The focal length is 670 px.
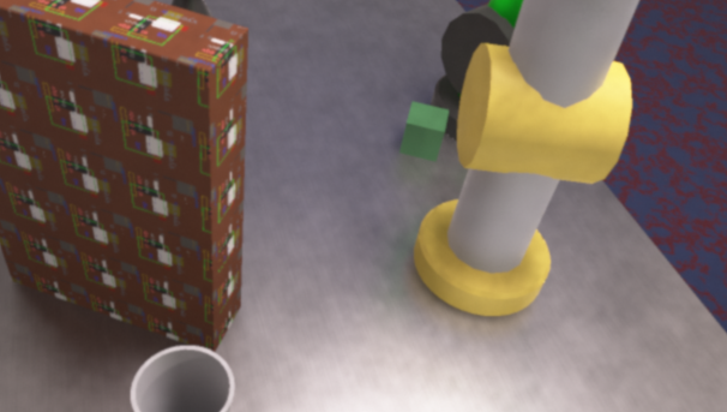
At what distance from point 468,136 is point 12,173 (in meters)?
0.360

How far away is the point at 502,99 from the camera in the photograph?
0.516 m

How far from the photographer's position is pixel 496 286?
0.642 m

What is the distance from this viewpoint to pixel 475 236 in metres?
0.631

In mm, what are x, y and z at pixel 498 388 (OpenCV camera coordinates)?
(121, 164, 602)

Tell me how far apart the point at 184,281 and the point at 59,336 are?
140mm

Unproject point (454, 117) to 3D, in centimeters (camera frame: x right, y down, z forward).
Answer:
(11.3, -11.0, 83.6)

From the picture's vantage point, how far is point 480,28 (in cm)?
76.6

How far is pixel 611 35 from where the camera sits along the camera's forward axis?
1.596ft

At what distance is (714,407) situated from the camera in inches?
24.45

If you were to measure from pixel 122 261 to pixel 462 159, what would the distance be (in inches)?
11.56

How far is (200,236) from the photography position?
483mm

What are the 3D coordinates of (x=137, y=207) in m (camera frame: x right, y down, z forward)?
(-0.163, 0.001, 0.484)

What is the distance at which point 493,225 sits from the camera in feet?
2.005

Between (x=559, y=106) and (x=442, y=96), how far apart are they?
0.349 m

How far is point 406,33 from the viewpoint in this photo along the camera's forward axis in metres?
1.032
